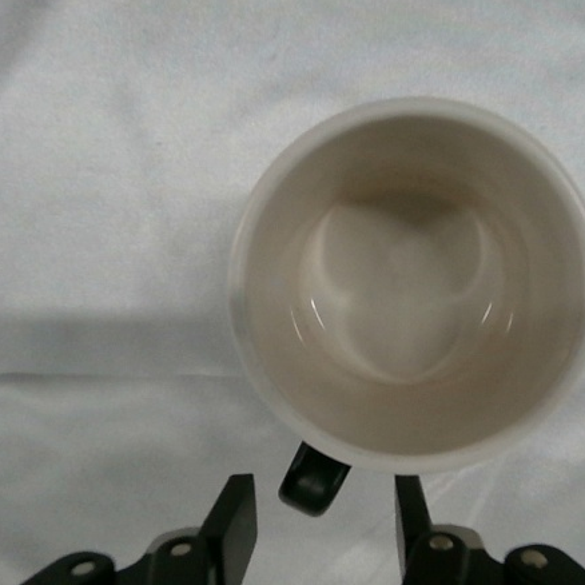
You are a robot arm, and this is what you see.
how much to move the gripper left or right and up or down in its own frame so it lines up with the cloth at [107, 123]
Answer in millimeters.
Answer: Left 97 mm / up 133 mm.
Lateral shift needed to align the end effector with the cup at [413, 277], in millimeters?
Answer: Right 33 mm.
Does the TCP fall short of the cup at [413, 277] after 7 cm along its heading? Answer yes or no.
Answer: No.
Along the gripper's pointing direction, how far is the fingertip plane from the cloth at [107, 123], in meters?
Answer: About 0.07 m.
